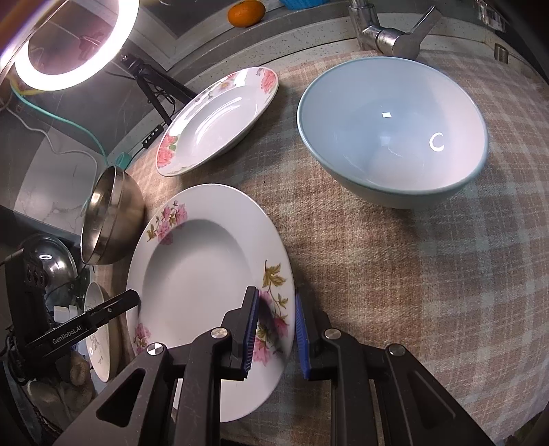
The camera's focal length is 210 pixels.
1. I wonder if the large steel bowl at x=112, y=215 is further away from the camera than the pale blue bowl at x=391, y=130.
yes
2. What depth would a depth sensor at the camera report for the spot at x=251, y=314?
95mm
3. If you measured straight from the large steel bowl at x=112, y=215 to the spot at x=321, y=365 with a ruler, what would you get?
246mm
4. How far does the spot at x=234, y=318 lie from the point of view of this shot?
91mm
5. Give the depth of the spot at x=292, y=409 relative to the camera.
117mm
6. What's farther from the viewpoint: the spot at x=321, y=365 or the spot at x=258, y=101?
the spot at x=258, y=101
